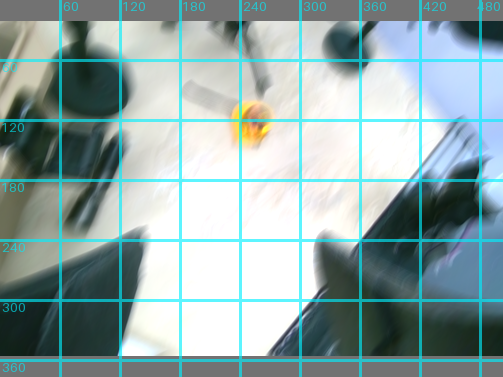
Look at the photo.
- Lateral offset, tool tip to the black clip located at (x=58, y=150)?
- 16cm to the left
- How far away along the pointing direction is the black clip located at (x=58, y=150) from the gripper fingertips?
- 12cm
